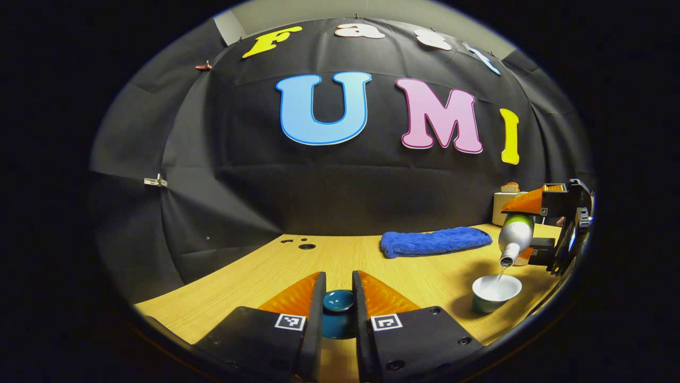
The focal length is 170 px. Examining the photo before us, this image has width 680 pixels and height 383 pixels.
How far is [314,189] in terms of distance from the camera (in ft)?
1.89

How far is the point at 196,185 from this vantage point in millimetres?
418

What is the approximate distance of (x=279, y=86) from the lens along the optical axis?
0.47 m

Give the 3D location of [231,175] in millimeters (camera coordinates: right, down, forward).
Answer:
(-397, -84, 537)

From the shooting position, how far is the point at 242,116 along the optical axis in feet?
1.62

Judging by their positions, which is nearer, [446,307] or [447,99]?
[446,307]

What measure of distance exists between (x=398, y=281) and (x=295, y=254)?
294mm

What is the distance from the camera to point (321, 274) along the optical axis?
0.13 meters

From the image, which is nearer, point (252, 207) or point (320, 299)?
point (320, 299)

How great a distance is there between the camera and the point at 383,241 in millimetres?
516

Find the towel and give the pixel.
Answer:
[434, 241]

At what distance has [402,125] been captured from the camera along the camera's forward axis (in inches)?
19.74

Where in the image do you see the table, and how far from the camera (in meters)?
(340, 260), 0.408 meters

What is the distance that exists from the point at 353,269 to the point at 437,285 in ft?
0.63

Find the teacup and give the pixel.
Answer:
[495, 293]

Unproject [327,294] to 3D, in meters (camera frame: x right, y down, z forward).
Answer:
(-0.009, 0.083, 0.106)

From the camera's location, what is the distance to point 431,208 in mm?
571

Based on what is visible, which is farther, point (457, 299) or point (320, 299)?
point (457, 299)

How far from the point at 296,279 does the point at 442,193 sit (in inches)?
22.58

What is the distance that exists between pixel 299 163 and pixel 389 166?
0.30 metres

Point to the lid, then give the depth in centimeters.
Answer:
(337, 301), 9.9 centimeters
